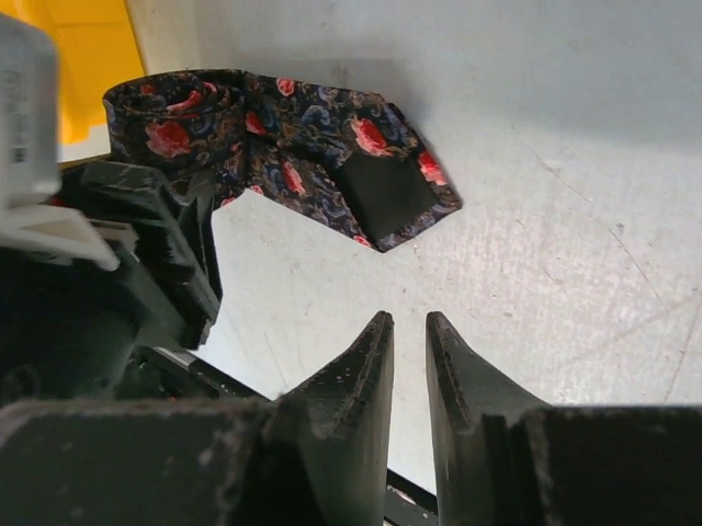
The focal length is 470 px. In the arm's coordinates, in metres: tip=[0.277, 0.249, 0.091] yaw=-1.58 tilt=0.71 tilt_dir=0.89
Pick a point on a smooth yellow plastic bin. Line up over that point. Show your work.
Smooth yellow plastic bin: at (87, 24)
Spot straight below the gripper: (514, 233)
Error right in the image ≈ -0.247 m
Error up in the image ≈ 0.089 m
Image right, in the arm's axes = (cos(yaw), sin(yaw)) = (cos(-1.58), sin(-1.58)) = (-0.009, -1.000)
Image up, in the arm's axes = (-sin(yaw), cos(yaw)) = (1.000, -0.009)
Move = error right × image right + error up × image up = -0.247 × (-0.009, -1.000) + 0.089 × (1.000, -0.009) = (0.091, 0.246) m
Goal = tip + move = (0.277, 0.249) + (0.091, 0.246) = (0.368, 0.495) m
Distance to move = √(0.091² + 0.246²) = 0.262 m
Already lined up (within 0.02 m)? 0.262 ≥ 0.02, so no
